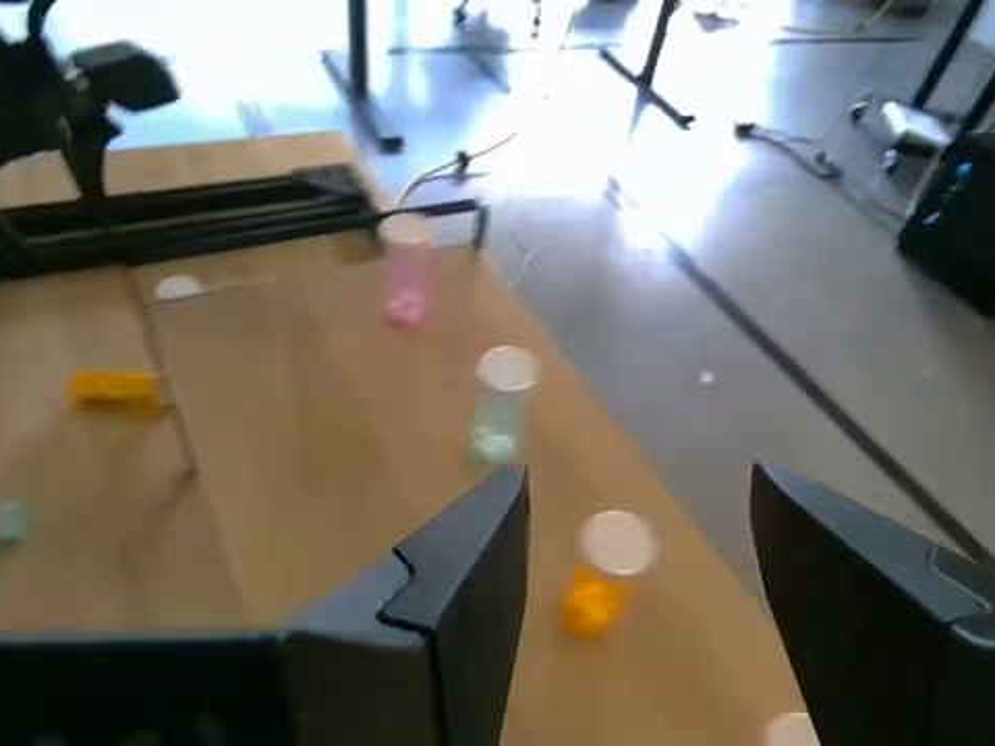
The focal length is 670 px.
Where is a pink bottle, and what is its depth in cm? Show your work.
Pixel: (405, 228)
Opposite edges: (405, 214), (405, 324)
Size in pixels = 324 - 214 = 110 px
Physical size ≈ 6.3 cm
Distance from the camera = focal length × physical size / size in pixels = 670 × 6.3 / 110 = 38.4 cm
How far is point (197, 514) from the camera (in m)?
0.430
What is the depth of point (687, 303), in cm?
211.7
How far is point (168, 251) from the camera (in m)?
0.578
